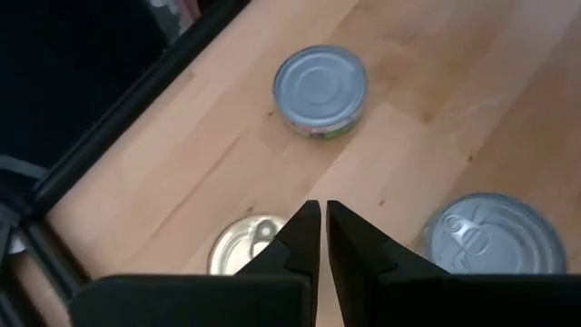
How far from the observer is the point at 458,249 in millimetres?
216

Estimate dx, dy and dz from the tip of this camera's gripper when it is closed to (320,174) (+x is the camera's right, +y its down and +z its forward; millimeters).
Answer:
(16, -11, 170)

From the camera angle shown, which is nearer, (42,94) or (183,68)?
(183,68)

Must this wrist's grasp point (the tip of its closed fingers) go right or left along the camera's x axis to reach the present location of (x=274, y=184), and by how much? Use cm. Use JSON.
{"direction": "left", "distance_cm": 2.8}

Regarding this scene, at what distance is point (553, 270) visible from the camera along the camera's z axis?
0.199 metres

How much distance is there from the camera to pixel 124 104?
327 mm

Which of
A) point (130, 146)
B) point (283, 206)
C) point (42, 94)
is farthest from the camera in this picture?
point (42, 94)

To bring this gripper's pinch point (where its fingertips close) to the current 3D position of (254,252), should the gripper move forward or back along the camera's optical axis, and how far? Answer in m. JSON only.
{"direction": "forward", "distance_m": 0.116}

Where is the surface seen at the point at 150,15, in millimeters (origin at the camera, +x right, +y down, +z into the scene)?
(-591, -623, 1206)

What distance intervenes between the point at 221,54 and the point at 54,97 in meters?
1.008

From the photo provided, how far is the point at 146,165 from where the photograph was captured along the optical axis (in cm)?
31.8

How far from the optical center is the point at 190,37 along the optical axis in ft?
1.109

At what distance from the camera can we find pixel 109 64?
3.734 ft

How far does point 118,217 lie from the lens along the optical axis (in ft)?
1.001

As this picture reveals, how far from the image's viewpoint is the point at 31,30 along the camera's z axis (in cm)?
88.7

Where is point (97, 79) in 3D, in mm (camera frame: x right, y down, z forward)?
(-750, -334, 1117)

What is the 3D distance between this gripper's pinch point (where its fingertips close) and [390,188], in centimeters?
17.2

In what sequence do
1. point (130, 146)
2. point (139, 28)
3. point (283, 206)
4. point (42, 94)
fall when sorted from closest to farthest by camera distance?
point (283, 206) → point (130, 146) → point (42, 94) → point (139, 28)

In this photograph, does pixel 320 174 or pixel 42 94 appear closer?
pixel 320 174

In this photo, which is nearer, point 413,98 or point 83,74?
point 413,98

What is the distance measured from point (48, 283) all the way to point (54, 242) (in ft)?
0.138

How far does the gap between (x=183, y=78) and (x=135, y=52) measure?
1.083m

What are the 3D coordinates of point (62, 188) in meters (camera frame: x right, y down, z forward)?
(-0.252, 0.024, 0.318)

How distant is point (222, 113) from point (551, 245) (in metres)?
0.303

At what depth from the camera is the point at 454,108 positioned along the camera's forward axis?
0.275 meters

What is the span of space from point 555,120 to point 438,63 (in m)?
0.112

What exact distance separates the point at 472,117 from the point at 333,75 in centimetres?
13.4
